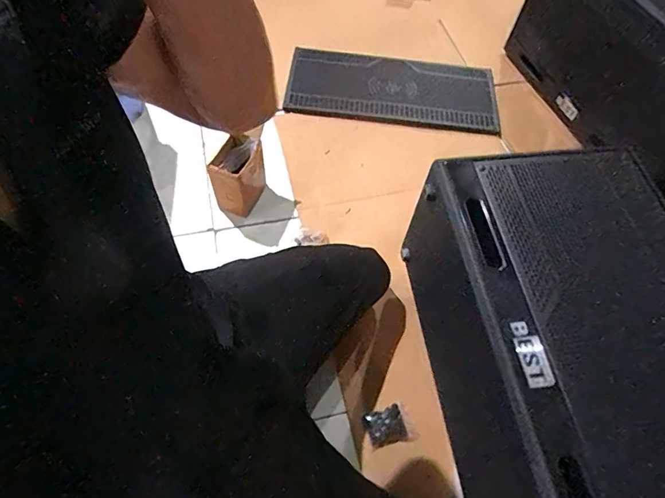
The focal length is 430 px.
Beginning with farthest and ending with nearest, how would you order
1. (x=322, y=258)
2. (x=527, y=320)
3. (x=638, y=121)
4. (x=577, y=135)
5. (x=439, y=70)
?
1. (x=439, y=70)
2. (x=577, y=135)
3. (x=638, y=121)
4. (x=322, y=258)
5. (x=527, y=320)

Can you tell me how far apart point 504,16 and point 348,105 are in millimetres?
513

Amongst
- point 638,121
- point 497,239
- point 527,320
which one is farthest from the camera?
point 638,121

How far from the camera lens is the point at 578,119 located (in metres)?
0.987

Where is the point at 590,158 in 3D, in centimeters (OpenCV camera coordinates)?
(35.6, -12.6, 59.2)

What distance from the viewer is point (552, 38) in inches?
39.58

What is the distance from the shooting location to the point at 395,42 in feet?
4.220

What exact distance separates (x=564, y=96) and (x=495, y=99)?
0.154 m

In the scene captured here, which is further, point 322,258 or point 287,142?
point 287,142

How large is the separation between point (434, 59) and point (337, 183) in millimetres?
529

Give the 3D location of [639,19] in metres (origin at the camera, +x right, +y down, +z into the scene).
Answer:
(0.562, -0.421, 0.784)

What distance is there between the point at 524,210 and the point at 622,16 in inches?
22.56

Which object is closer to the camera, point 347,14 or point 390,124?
point 390,124

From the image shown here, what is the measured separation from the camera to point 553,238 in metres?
0.508

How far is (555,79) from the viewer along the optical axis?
1030 mm

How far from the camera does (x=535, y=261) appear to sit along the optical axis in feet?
1.649

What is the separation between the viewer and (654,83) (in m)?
0.796

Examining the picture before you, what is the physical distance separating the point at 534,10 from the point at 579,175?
705 millimetres

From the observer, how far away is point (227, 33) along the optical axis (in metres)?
0.256

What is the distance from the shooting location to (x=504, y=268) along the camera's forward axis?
506 mm

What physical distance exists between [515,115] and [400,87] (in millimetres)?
290

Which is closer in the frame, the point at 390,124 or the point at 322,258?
the point at 322,258

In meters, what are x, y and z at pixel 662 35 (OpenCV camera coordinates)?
(0.579, -0.375, 0.752)
